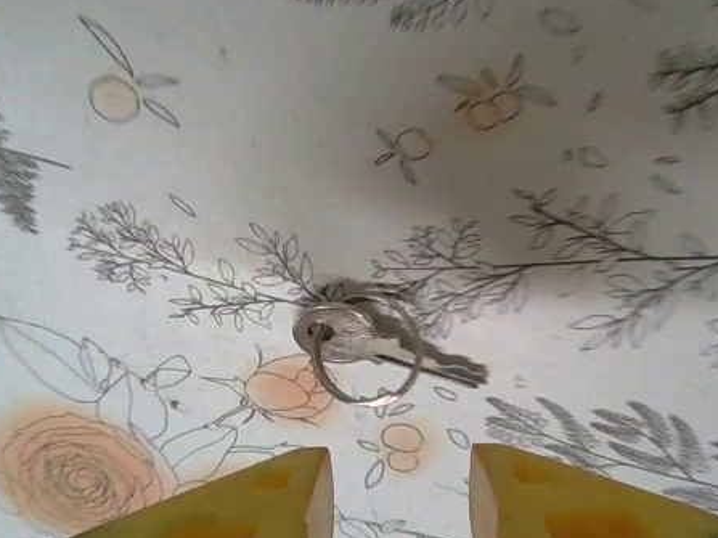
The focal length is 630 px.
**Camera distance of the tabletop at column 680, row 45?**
96 millimeters

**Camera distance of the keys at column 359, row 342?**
126 millimeters

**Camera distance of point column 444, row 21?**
98 millimeters

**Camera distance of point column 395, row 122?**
106 millimeters

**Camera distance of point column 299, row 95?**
106 millimeters

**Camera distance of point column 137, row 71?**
107 millimeters

